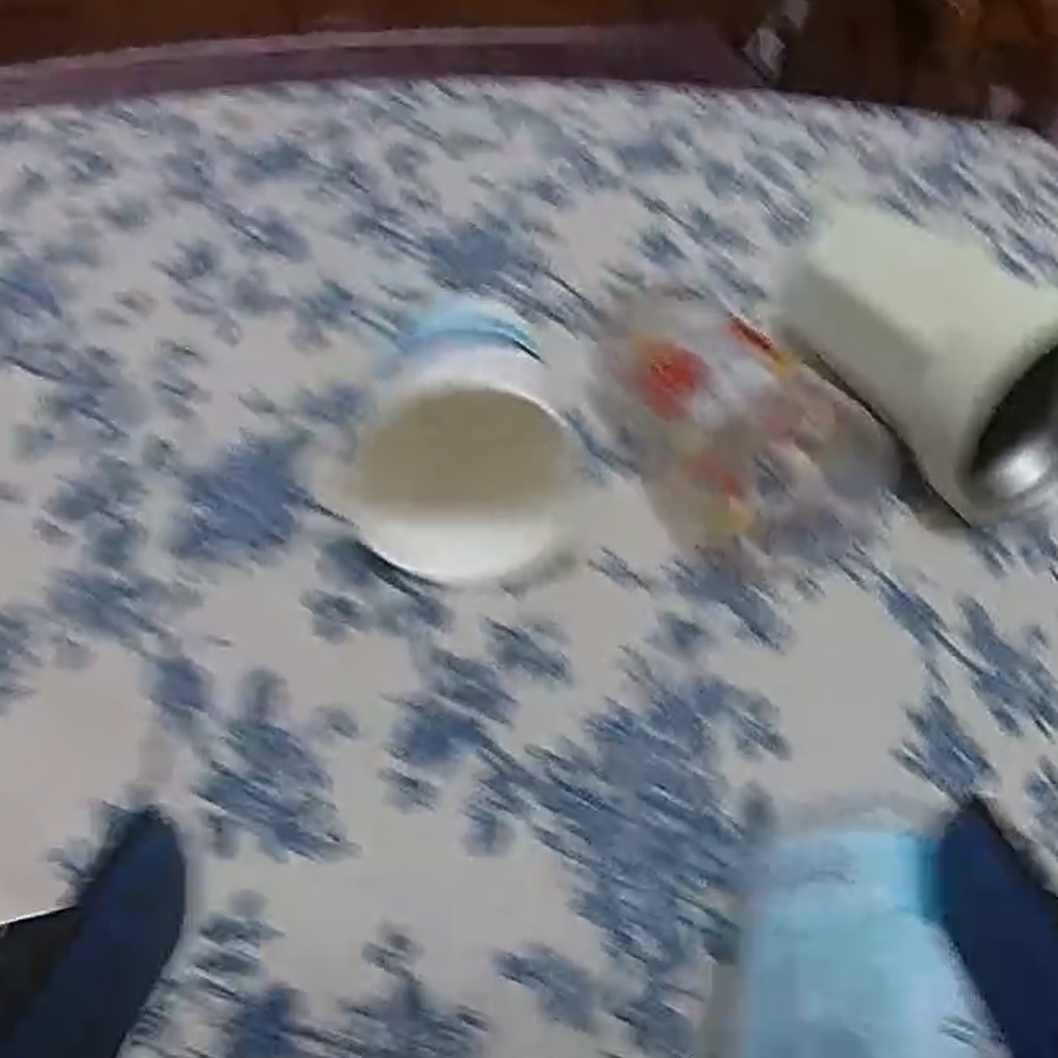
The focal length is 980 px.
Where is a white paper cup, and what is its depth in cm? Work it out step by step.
Pixel: (464, 478)
Endpoints: (371, 415), (582, 477)
Span in pixels = sqrt((582 - 371)^2 + (477 - 415)^2) = 220 px
Physical span ≈ 6.4 cm
Depth = focal length * physical span / span in pixels = 980 * 6.4 / 220 = 28.5 cm
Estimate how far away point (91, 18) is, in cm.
107.4
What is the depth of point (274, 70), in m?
1.031
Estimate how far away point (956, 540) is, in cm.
34.4
